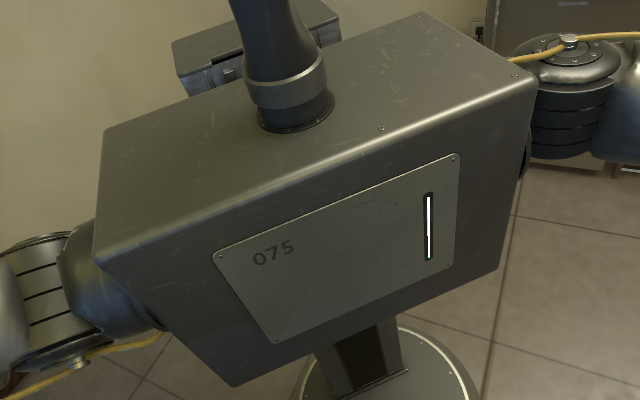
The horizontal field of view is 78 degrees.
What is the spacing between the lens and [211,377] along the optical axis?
1.519 m

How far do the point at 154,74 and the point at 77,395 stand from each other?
58.56 inches

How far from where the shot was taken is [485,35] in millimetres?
1533

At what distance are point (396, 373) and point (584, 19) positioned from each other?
4.375 ft

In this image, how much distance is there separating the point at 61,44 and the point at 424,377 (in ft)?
5.948

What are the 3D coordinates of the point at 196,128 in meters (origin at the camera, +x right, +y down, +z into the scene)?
(-0.109, -0.063, 0.349)

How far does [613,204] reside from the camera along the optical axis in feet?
5.482

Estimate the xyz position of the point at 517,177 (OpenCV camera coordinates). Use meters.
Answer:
(0.186, -0.021, 0.372)

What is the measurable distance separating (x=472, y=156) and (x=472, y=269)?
184mm

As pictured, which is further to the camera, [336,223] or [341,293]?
[341,293]

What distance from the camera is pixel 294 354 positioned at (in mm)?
449

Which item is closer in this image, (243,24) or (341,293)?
(243,24)

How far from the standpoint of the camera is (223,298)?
13.35 inches

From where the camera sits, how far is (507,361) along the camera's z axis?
1.344m

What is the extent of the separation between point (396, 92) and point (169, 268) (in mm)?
225

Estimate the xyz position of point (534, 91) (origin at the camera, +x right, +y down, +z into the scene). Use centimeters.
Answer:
(16.5, -8.3, 30.4)

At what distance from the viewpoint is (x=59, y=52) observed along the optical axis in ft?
5.210

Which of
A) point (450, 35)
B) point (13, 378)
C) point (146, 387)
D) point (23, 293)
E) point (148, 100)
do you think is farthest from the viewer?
point (148, 100)

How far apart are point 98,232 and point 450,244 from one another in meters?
0.318

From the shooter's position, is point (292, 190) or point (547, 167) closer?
point (292, 190)

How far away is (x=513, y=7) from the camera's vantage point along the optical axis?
1.421 meters

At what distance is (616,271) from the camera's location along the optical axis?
1476 mm

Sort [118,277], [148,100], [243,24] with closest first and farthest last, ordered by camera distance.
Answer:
[243,24] → [118,277] → [148,100]
